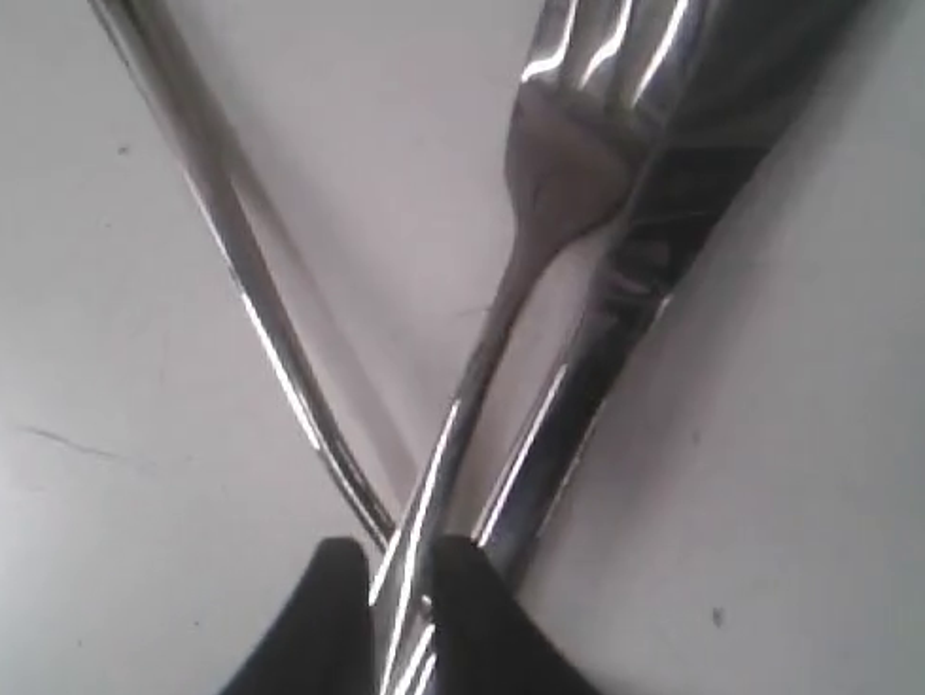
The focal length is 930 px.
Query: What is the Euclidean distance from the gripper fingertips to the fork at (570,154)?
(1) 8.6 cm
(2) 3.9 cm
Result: (1)
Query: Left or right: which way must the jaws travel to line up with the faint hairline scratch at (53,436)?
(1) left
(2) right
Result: (1)
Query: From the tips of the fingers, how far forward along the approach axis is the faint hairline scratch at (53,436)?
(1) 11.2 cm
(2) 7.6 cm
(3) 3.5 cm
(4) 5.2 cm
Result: (1)
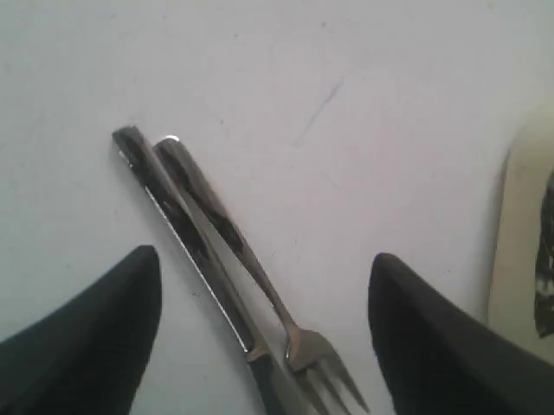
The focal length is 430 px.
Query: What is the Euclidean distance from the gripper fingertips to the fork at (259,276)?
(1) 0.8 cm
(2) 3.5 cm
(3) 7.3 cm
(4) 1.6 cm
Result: (3)
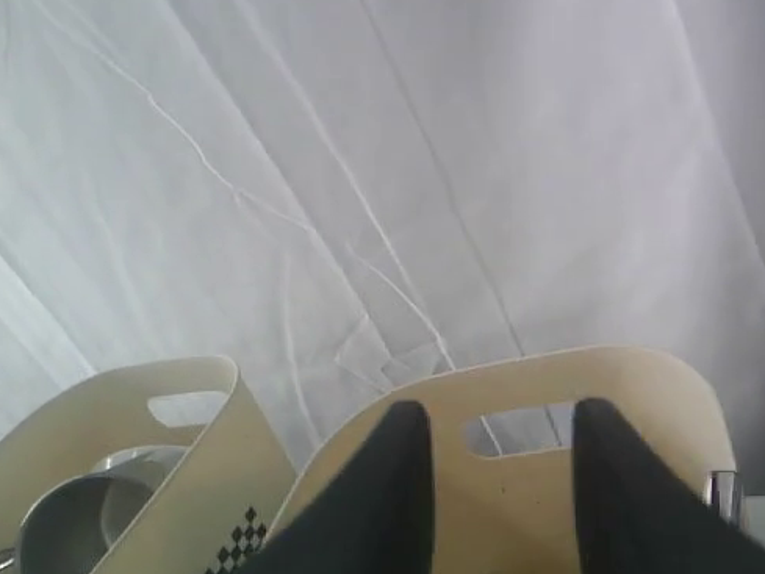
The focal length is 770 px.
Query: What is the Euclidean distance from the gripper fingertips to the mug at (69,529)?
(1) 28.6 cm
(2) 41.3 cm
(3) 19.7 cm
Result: (2)
